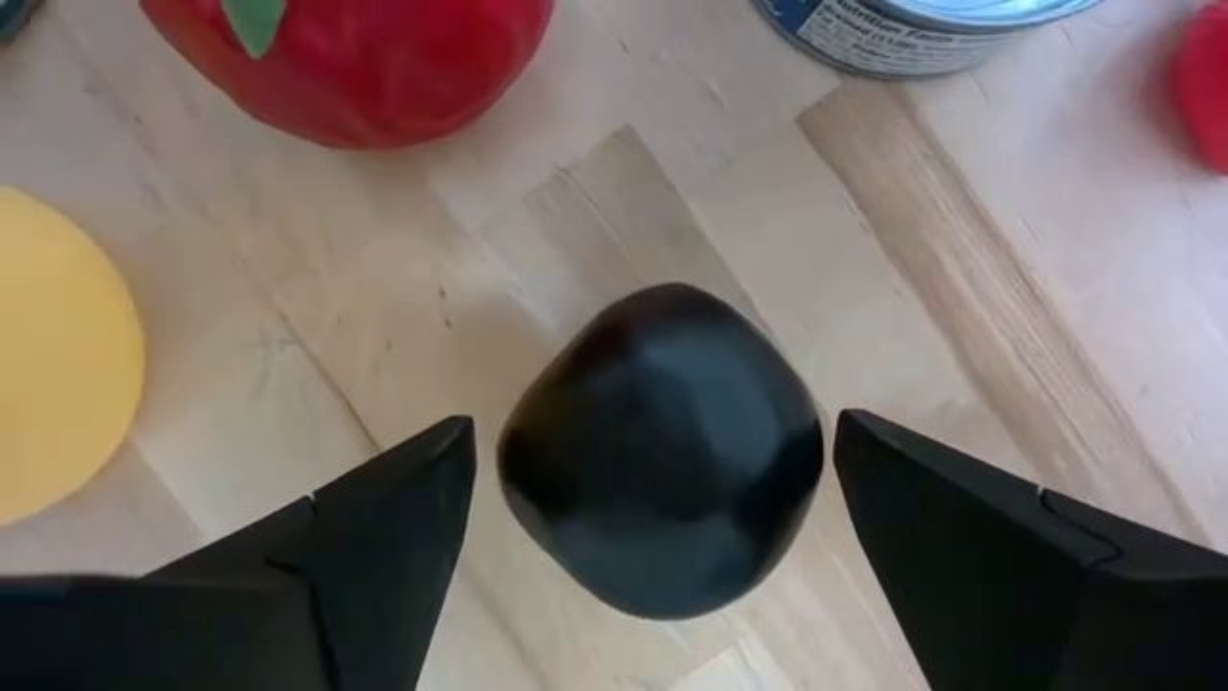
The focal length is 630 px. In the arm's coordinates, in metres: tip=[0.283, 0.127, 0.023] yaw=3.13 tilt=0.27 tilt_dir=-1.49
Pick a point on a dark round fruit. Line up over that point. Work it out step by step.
Dark round fruit: at (661, 452)
Going straight down, the gripper lands at: (671, 447)
Offset right in the picture ≈ -0.003 m
Offset up in the picture ≈ 0.004 m
Picture right, in the arm's axes = (cos(yaw), sin(yaw)) = (cos(3.13), sin(3.13)) = (-1.000, 0.012)
Picture up, in the arm's axes = (-sin(yaw), cos(yaw)) = (-0.012, -1.000)
Move = offset right × picture right + offset up × picture up = -0.003 × (-1.000, 0.012) + 0.004 × (-0.012, -1.000) = (0.003, -0.004) m
New position = tip + move = (0.283, 0.127) + (0.003, -0.004) = (0.286, 0.123) m
Distance to move = √(0.003² + (-0.004)²) = 0.005 m
Lined up to begin with (within 0.02 m)? 0.005 < 0.02, so yes
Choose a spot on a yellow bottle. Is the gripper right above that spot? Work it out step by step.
Yellow bottle: at (56, 356)
Going straight down, the gripper lands at: (671, 447)
Offset right in the picture ≈ -0.112 m
Offset up in the picture ≈ 0.015 m
Picture right, in the arm's axes = (cos(yaw), sin(yaw)) = (cos(3.13), sin(3.13)) = (-1.000, 0.012)
Picture up, in the arm's axes = (-sin(yaw), cos(yaw)) = (-0.012, -1.000)
Move = offset right × picture right + offset up × picture up = -0.112 × (-1.000, 0.012) + 0.015 × (-0.012, -1.000) = (0.112, -0.016) m
New position = tip + move = (0.283, 0.127) + (0.112, -0.016) = (0.395, 0.111) m
Distance to move = √(0.112² + (-0.016)²) = 0.113 m
Lined up (within 0.02 m)? 0.113 ≥ 0.02, so no
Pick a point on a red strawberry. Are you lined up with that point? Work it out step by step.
Red strawberry: at (355, 56)
Going straight down, the gripper lands at: (671, 447)
Offset right in the picture ≈ -0.045 m
Offset up in the picture ≈ 0.058 m
Picture right, in the arm's axes = (cos(yaw), sin(yaw)) = (cos(3.13), sin(3.13)) = (-1.000, 0.012)
Picture up, in the arm's axes = (-sin(yaw), cos(yaw)) = (-0.012, -1.000)
Move = offset right × picture right + offset up × picture up = -0.045 × (-1.000, 0.012) + 0.058 × (-0.012, -1.000) = (0.044, -0.059) m
New position = tip + move = (0.283, 0.127) + (0.044, -0.059) = (0.327, 0.068) m
Distance to move = √(0.044² + (-0.059)²) = 0.074 m
Lined up (within 0.02 m)? 0.074 ≥ 0.02, so no
